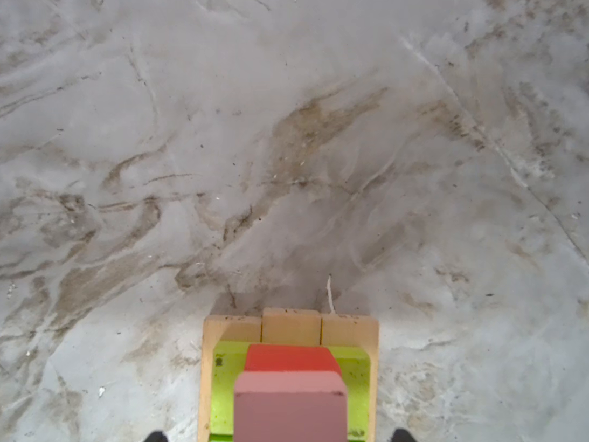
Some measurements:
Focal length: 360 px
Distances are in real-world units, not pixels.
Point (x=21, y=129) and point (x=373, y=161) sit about 162 mm from each other.
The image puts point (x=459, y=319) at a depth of 170 mm.
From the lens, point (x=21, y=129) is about 163 mm away.
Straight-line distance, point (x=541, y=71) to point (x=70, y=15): 220 mm.
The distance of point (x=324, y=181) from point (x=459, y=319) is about 86 mm.
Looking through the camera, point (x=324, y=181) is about 170 mm away.
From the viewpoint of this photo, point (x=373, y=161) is 172 mm away.
